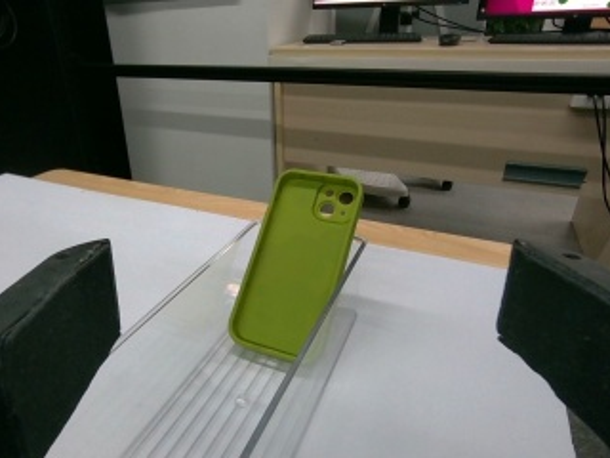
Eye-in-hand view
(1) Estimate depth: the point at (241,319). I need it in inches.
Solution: Approx. 13 in
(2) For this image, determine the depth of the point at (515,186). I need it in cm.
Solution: Approx. 138 cm
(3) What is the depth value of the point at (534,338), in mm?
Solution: Approx. 87 mm
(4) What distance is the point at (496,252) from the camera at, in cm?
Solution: Approx. 49 cm
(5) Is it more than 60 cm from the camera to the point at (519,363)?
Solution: No
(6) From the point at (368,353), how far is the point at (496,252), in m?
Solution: Approx. 0.25 m
